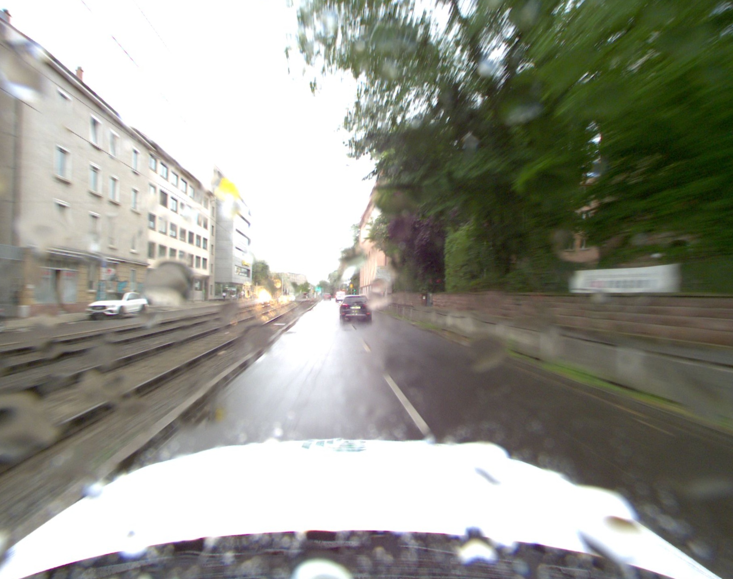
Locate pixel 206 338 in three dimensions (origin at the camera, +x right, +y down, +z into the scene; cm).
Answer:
(-538, 162, 1265)

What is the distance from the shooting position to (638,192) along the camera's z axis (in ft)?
33.5

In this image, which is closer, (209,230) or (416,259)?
(416,259)

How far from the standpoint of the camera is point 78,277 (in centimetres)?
2418

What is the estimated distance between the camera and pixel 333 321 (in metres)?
20.7

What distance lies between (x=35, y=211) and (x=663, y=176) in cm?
2720

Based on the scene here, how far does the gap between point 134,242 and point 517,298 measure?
102ft

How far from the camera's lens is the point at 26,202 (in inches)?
778

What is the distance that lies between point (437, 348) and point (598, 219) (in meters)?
5.24

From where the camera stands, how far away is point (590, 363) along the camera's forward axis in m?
6.83

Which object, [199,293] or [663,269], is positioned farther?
[199,293]

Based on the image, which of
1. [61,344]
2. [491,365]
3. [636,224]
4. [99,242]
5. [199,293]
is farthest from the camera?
[199,293]

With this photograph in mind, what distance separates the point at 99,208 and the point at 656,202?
1218 inches

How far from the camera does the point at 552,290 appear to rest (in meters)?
12.4

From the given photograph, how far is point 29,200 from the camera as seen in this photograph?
1984cm

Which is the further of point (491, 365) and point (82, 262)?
point (82, 262)

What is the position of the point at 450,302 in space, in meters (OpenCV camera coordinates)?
(4.21, 0.66, 20.72)

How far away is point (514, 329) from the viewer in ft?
31.3

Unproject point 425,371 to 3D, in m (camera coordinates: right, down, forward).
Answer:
(1.08, 1.57, 7.72)

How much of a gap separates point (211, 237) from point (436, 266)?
43055 millimetres

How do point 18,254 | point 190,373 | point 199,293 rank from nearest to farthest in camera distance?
point 190,373, point 18,254, point 199,293

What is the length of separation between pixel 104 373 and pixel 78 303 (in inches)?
876

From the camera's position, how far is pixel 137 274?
32.3 m
